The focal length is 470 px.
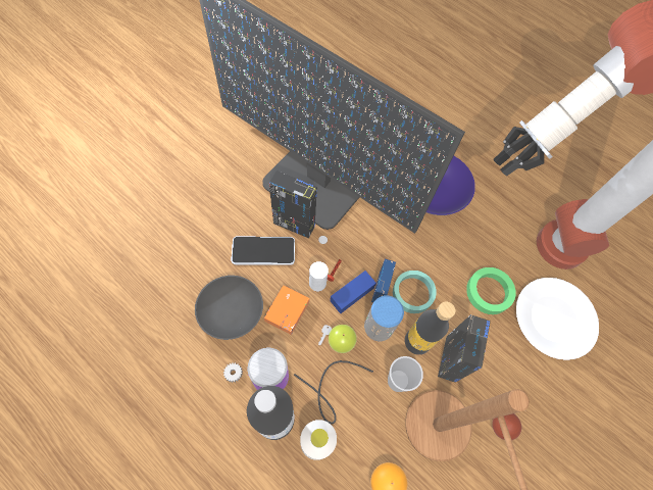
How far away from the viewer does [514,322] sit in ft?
3.495

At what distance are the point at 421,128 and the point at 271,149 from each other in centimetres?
54.4

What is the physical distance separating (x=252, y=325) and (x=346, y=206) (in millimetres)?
367

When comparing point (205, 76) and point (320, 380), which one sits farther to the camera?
point (205, 76)

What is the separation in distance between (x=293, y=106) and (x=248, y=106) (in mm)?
164

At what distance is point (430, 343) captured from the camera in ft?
3.047

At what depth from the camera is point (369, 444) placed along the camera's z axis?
3.094 feet

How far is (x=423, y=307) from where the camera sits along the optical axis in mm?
1045

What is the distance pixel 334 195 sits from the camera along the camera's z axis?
1.173m

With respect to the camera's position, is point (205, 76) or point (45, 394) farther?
point (205, 76)

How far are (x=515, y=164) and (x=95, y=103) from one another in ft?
3.491

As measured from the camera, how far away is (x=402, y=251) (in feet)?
3.699

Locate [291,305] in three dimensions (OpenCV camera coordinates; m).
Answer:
(-0.076, 0.132, 1.029)

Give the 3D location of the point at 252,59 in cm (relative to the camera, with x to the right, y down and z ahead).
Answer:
(-14.6, -36.7, 94.5)

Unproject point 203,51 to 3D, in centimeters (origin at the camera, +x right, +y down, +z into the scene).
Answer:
(-34.9, -55.1, 136.5)

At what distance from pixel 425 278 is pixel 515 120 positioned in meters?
0.580

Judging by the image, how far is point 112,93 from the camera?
50.55 inches

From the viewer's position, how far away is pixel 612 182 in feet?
2.963

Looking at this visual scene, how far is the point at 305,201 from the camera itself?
98.0 centimetres

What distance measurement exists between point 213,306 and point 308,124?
0.443m
